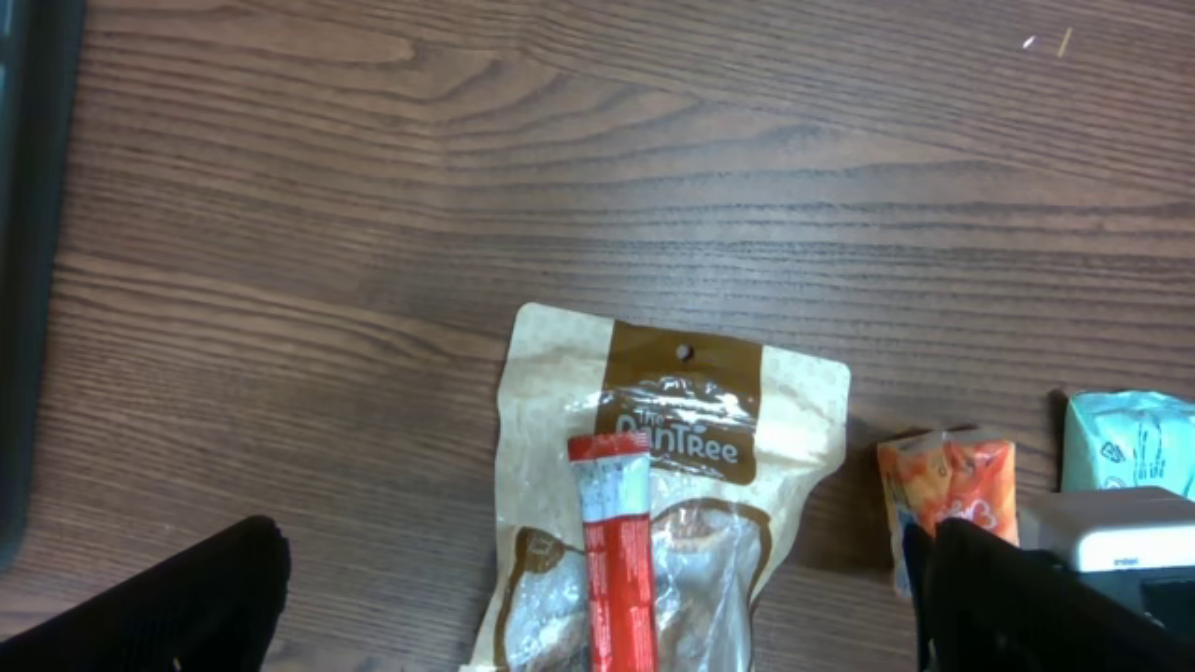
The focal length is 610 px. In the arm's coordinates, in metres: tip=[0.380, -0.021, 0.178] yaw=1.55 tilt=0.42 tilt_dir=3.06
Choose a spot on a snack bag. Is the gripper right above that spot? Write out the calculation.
Snack bag: pixel (736, 402)
Where the gripper would land: (588, 403)
Offset right in the picture ≈ 0.065 m
Offset up in the picture ≈ 0.000 m
Picture right, in the arm's axes = (cos(yaw), sin(yaw)) = (cos(1.55), sin(1.55)) = (0.021, 1.000)
Picture up, in the arm's axes = (-sin(yaw), cos(yaw)) = (-1.000, 0.021)
Move = offset right · picture right + offset up · picture up = 0.065 · (0.021, 1.000) + 0.000 · (-1.000, 0.021) = (0.001, 0.065) m
Goal = tip + move = (0.380, -0.021) + (0.001, 0.065) = (0.381, 0.044) m
Distance to move = √(0.001² + 0.065²) = 0.065 m
Lined up (within 0.02 m)? 0.065 ≥ 0.02, so no
